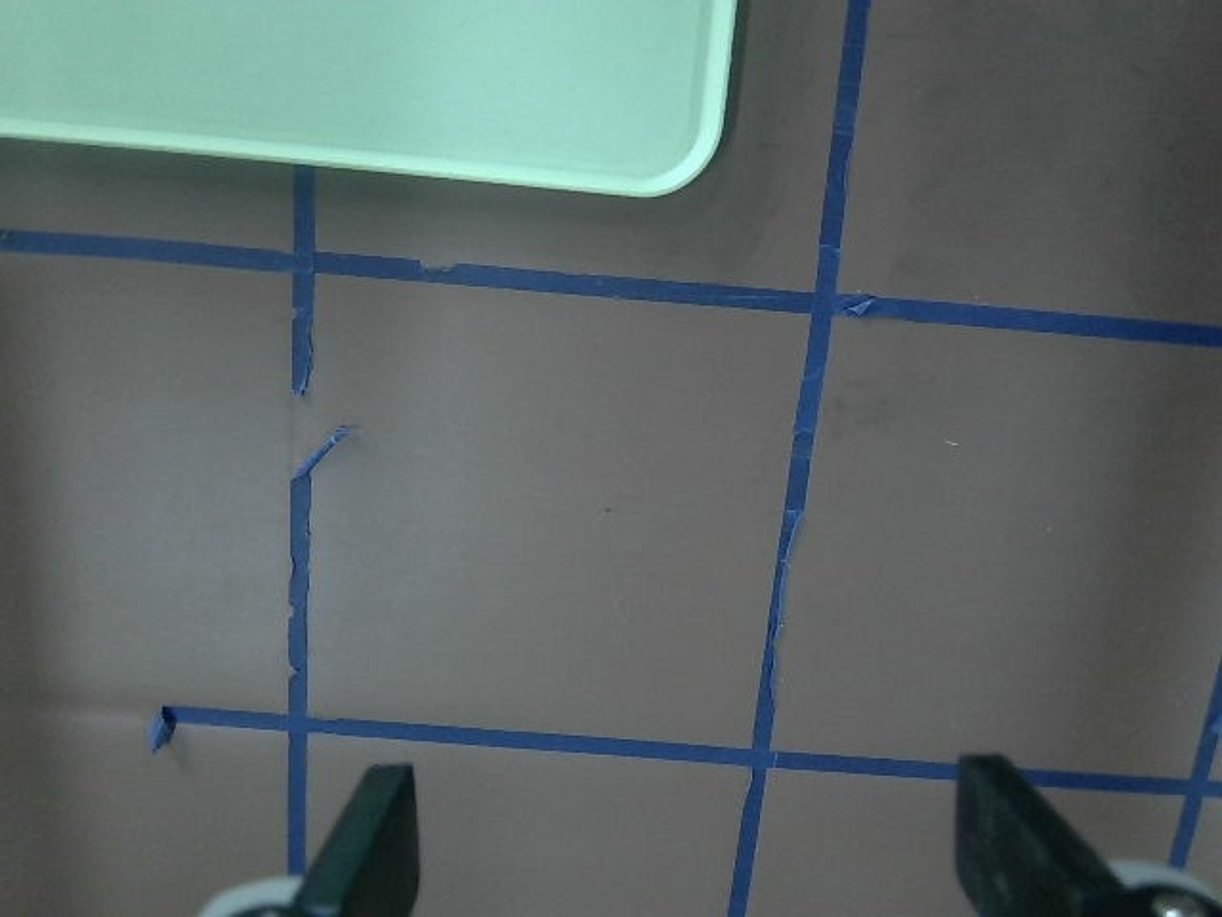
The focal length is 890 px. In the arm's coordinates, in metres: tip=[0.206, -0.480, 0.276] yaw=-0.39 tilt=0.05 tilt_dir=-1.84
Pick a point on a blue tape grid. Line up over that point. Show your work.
Blue tape grid: pixel (302, 262)
Where the gripper would land: (639, 490)
Offset right in the picture: about -0.154 m
Offset up in the picture: about 0.113 m
Picture right, in the arm's axes = (cos(yaw), sin(yaw)) = (cos(-0.39), sin(-0.39)) = (0.925, -0.380)
Picture up, in the arm's axes = (-sin(yaw), cos(yaw)) = (0.380, 0.925)
Move = offset right * picture right + offset up * picture up = -0.154 * (0.925, -0.380) + 0.113 * (0.380, 0.925) = (-0.100, 0.163) m
New position = tip + move = (0.206, -0.480) + (-0.100, 0.163) = (0.106, -0.317) m
Length of the move = sqrt((-0.100)^2 + 0.163^2) = 0.191 m
Lined up already (within 0.02 m)? 0.191 >= 0.02, so no
